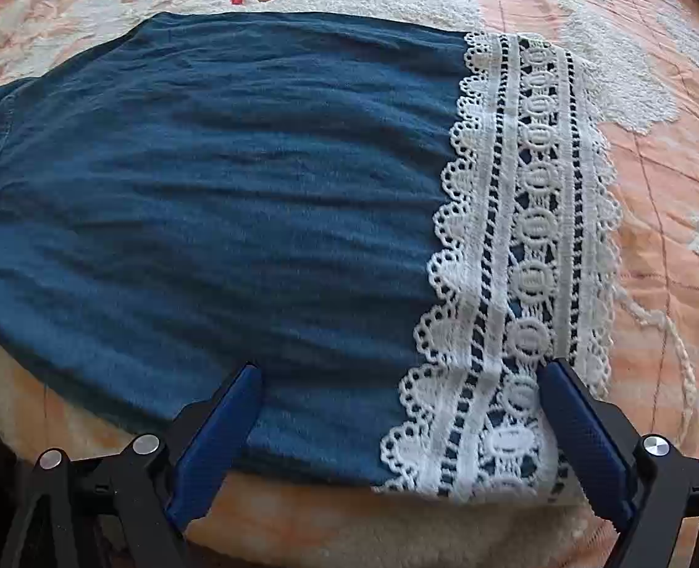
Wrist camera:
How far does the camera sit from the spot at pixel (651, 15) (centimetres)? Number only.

22.6

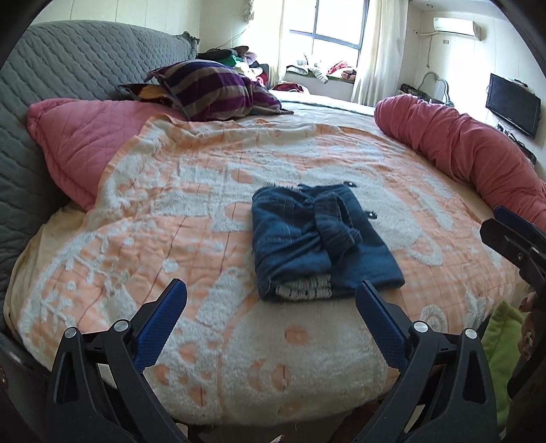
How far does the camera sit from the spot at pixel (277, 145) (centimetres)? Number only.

58.6

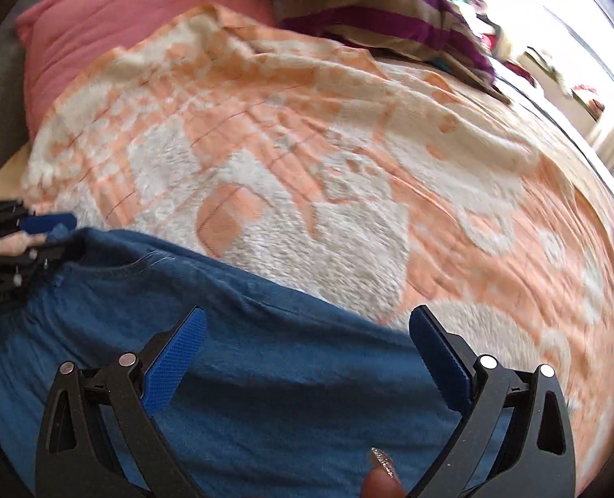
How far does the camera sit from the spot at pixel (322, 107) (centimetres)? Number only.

23.3

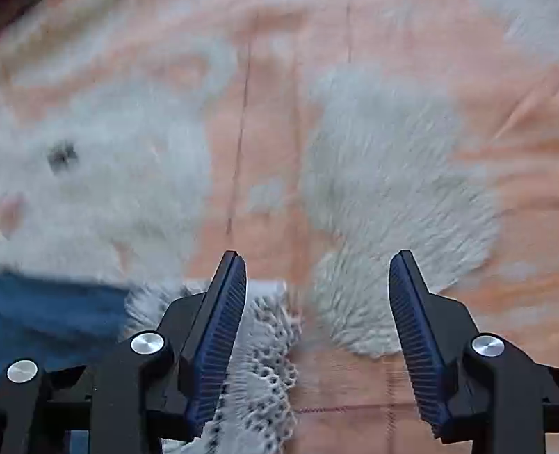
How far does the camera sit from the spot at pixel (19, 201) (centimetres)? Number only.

28.3

